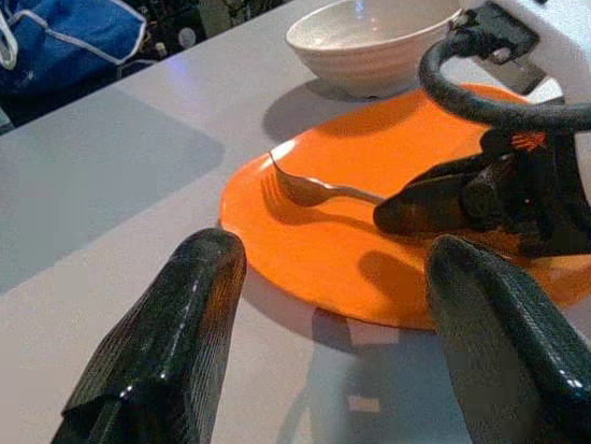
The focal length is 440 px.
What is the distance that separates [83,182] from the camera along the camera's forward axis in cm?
40.6

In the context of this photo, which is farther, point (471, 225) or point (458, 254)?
point (471, 225)

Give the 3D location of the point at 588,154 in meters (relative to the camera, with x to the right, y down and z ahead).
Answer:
(0.093, -0.022, 0.137)

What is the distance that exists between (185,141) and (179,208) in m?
0.114

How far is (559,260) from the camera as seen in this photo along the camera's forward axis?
19.4 cm

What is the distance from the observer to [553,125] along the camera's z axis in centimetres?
10.0

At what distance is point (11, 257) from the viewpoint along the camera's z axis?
1.104 feet

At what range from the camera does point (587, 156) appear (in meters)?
0.137

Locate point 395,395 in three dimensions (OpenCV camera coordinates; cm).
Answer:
(4.1, 7.1, 17.9)

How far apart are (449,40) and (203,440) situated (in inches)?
4.84

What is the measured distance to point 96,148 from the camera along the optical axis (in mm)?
461

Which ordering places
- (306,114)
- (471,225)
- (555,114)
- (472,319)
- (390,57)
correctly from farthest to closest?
(306,114) → (390,57) → (471,225) → (555,114) → (472,319)

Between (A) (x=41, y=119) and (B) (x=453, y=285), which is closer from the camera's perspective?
(B) (x=453, y=285)

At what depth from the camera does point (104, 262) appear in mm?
300

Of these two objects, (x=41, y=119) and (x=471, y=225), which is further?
(x=41, y=119)

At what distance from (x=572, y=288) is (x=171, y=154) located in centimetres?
33.4

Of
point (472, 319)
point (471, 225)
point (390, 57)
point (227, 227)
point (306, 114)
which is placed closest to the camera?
point (472, 319)

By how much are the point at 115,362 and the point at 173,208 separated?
0.279 meters

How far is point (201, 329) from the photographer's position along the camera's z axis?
68mm

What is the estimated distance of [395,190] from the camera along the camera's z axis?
0.898ft

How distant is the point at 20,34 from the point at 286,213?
599 millimetres

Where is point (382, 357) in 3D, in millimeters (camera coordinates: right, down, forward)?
(38, 60, 193)

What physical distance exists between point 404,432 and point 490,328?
116mm
